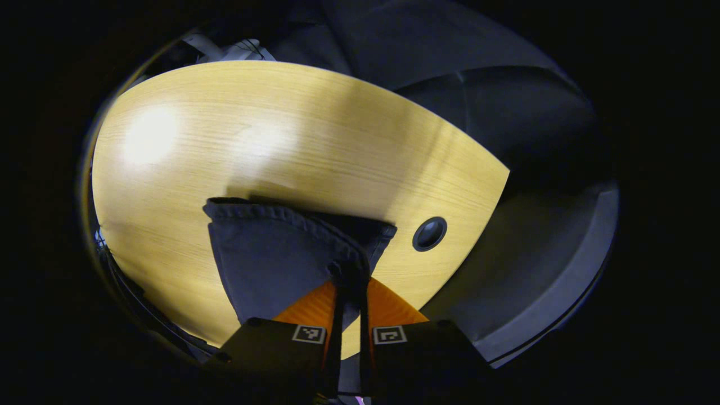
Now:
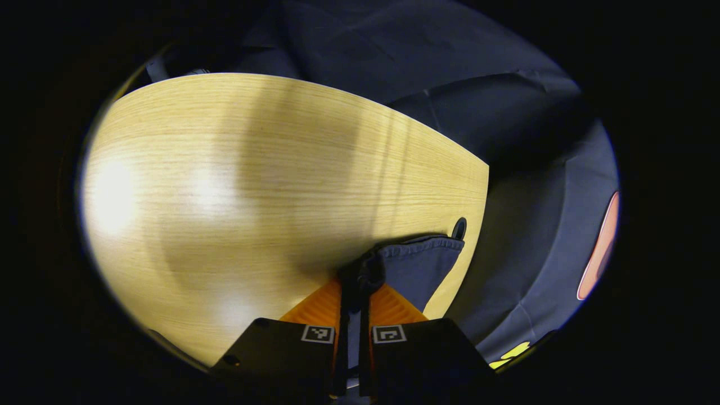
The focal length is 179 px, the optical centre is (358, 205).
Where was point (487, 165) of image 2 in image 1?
[507, 171]
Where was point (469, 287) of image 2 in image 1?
[438, 307]
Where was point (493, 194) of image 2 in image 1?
[504, 206]
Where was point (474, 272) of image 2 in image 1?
[449, 293]
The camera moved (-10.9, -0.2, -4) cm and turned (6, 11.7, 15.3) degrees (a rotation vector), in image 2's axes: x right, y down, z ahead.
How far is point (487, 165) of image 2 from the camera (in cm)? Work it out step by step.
Match in image 1: (507, 171)
Lens distortion: too large to triangulate
Depth by eye ≈ 32.8 cm
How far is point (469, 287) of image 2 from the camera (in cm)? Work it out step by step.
Match in image 1: (438, 307)
Lens distortion: too large to triangulate
Depth by eye ≈ 34.4 cm
